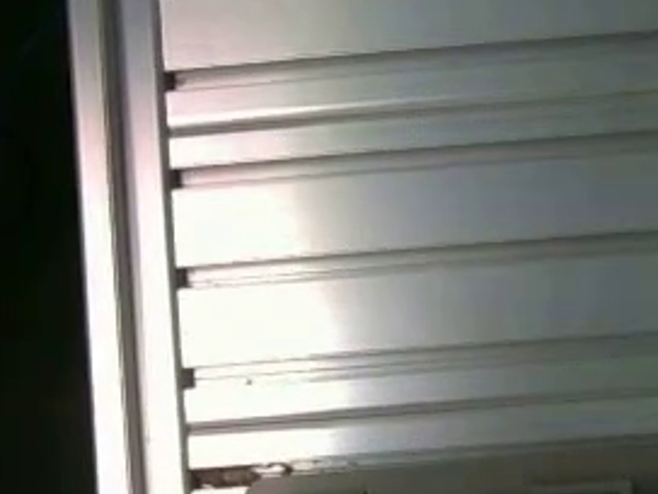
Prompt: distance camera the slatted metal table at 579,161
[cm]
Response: 38.2 centimeters

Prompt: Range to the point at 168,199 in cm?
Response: 39.7 centimeters

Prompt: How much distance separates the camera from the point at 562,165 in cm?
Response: 38.3 centimeters

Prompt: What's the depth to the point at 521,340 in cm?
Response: 37.1 centimeters

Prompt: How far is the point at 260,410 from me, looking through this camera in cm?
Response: 37.5 centimeters

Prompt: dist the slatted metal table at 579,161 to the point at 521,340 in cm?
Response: 7.5 centimeters

